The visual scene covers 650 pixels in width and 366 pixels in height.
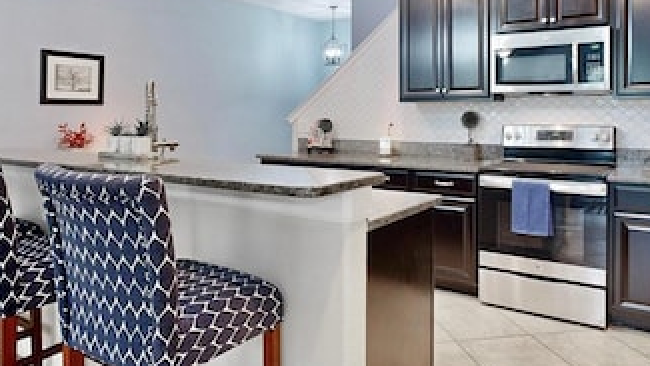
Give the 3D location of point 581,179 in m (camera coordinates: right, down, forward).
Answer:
(1.56, -0.03, 3.25)

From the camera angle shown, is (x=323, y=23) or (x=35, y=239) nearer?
(x=35, y=239)

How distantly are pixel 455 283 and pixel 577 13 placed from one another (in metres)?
2.01

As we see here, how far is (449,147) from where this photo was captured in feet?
14.6

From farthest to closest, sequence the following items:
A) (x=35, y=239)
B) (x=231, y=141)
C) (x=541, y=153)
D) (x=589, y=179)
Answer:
(x=231, y=141) → (x=541, y=153) → (x=589, y=179) → (x=35, y=239)

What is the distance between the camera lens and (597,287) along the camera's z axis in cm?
331

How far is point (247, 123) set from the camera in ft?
24.2

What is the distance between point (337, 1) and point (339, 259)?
6.04m

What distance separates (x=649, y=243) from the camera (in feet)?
10.2

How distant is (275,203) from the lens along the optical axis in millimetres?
1836

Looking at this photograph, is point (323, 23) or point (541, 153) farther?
point (323, 23)

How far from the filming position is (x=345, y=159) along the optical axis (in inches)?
182

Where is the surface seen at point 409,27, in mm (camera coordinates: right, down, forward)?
(674, -1252, 4159)

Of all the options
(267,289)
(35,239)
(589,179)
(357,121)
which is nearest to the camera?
(267,289)

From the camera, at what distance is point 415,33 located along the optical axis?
4.14 meters

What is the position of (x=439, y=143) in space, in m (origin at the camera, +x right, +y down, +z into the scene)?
(0.97, -0.35, 4.53)

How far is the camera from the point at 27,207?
2809 mm

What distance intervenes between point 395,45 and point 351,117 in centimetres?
81

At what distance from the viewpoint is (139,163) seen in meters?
2.35

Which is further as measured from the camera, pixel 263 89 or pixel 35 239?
pixel 263 89

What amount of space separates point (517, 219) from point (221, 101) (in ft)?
14.8

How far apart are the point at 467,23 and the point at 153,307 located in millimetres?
3218

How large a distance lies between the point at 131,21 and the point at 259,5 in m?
2.13
